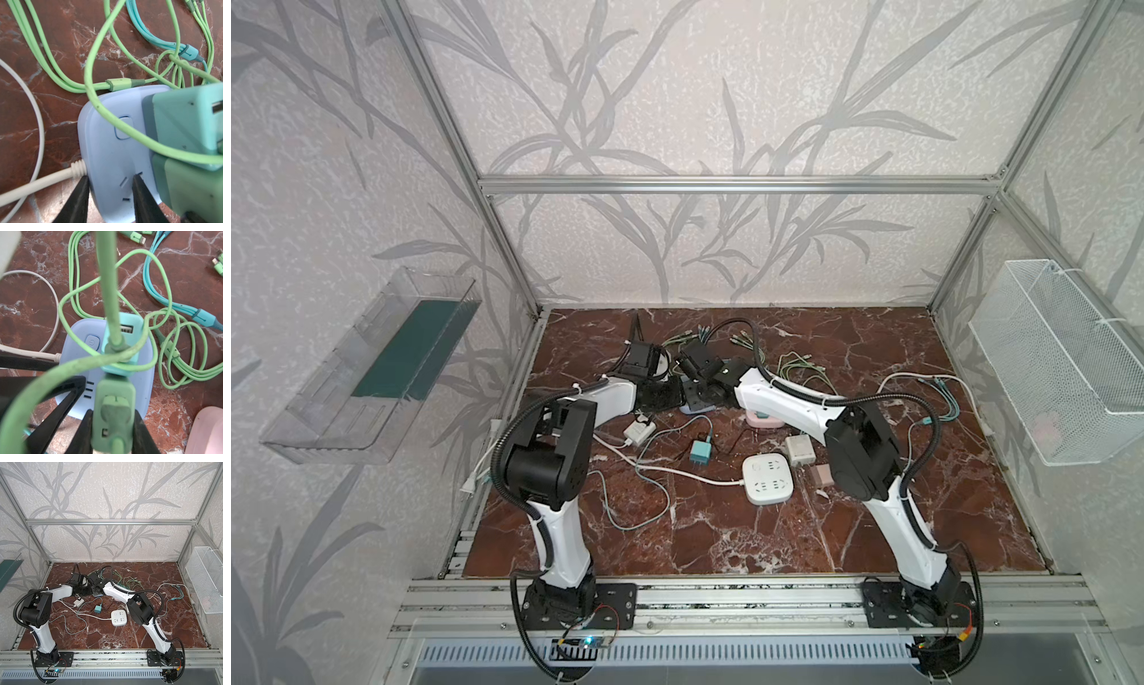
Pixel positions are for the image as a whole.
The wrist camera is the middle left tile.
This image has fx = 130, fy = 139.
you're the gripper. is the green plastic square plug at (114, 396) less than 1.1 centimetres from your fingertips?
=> no
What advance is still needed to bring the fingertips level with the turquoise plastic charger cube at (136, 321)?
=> The turquoise plastic charger cube at (136, 321) is 2.1 centimetres ahead.
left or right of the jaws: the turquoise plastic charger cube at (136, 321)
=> Right!
